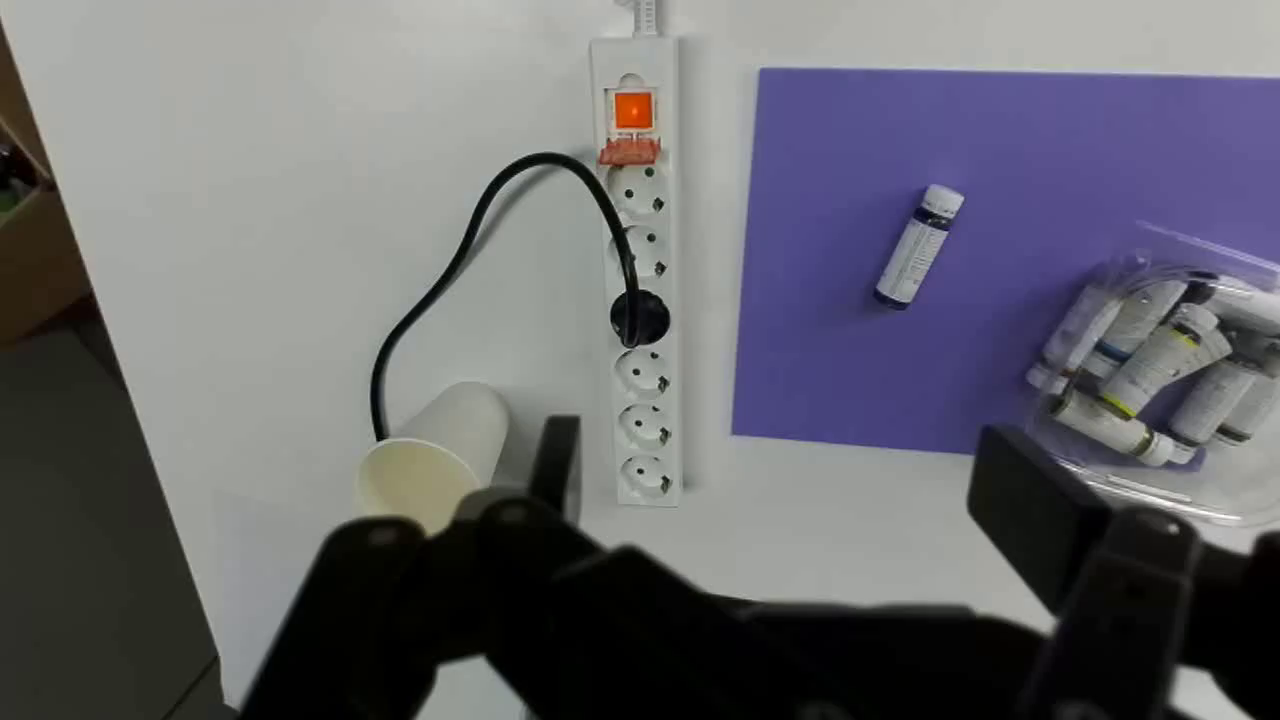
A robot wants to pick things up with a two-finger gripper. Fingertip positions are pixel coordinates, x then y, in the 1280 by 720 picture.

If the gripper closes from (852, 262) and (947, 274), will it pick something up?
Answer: Yes

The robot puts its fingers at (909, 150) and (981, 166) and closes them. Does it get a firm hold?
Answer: No

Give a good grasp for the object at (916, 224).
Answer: [[881, 234], [944, 255]]

